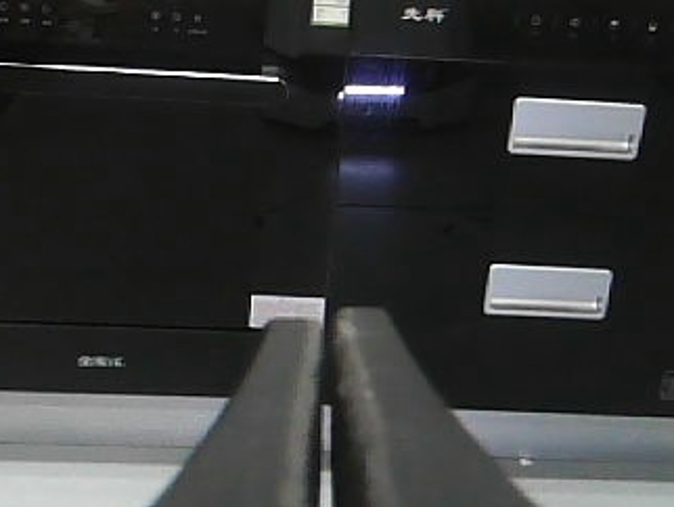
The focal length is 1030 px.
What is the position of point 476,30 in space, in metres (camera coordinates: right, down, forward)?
(0.165, -0.263, 1.210)

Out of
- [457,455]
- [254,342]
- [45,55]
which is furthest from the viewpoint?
[254,342]

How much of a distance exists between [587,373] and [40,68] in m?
0.833

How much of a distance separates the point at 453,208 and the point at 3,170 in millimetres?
560

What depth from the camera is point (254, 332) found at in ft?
4.598

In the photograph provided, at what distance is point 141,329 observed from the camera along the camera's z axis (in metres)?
1.390

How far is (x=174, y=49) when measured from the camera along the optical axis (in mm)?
1199

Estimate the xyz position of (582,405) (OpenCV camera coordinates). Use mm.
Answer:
(342, 208, 1499)

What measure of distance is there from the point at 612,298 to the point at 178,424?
24.10 inches

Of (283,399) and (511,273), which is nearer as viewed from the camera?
(283,399)

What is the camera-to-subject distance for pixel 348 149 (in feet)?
4.194

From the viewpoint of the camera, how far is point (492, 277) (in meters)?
1.385

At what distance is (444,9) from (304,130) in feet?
0.737

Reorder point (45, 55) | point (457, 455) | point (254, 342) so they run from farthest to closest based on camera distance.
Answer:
point (254, 342)
point (45, 55)
point (457, 455)

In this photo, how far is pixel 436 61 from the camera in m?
1.227

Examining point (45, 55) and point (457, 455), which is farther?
point (45, 55)

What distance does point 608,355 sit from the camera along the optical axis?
57.32 inches

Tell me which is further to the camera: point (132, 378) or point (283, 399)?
point (132, 378)

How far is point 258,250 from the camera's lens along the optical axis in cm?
134.0

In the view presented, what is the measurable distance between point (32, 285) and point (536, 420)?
0.715 metres

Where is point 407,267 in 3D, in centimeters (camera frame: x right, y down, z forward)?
(9.1, 1.7, 137.0)

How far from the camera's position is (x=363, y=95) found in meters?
1.244

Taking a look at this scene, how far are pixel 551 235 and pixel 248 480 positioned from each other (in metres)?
1.305
